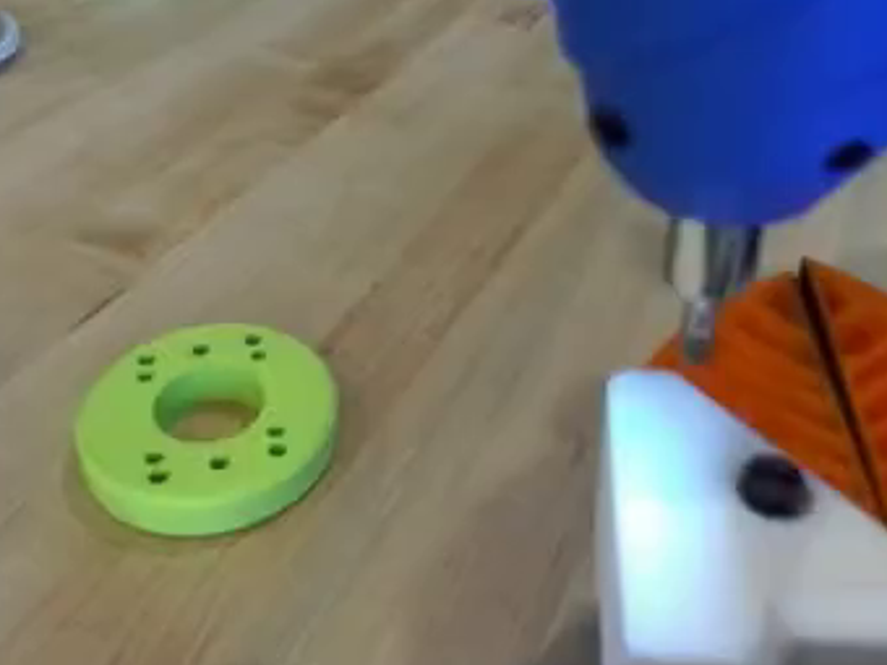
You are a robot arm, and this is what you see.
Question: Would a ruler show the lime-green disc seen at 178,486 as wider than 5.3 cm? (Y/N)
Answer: Y

